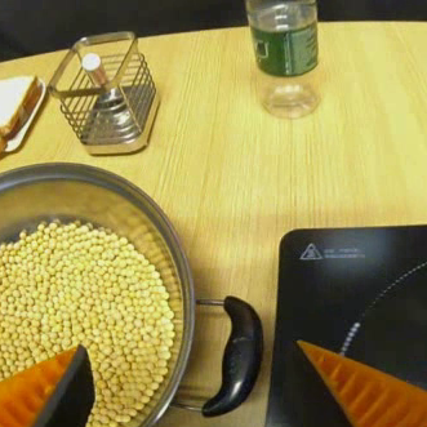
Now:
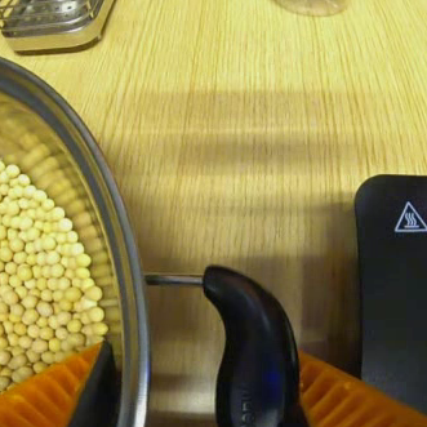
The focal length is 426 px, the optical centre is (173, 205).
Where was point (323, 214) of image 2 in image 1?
hidden
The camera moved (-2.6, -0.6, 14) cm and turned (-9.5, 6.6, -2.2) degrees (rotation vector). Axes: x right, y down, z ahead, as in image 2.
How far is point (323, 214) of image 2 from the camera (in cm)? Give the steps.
In image 1: hidden, so can't triangulate
Depth by eye ≈ 22.3 cm
